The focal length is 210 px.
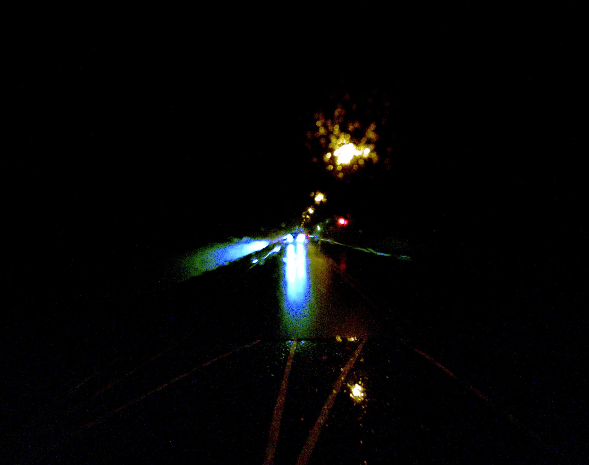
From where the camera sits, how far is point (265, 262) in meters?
12.3

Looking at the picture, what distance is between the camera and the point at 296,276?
8.05 m

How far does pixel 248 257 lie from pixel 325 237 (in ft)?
126

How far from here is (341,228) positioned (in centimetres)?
3251

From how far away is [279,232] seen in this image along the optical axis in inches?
1539

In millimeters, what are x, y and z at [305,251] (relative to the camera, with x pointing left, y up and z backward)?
(-844, -1455, -17675)

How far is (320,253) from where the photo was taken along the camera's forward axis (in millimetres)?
16118

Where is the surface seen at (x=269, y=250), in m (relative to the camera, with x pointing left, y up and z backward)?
(2.37, -1.39, -18.97)

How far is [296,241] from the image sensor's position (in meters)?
29.6

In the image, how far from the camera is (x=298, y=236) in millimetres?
29663

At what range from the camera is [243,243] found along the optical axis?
13092 millimetres

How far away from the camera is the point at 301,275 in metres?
8.14

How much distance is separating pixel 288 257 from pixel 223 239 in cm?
573

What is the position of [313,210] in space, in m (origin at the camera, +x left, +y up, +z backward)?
(-2.84, 3.73, -32.19)
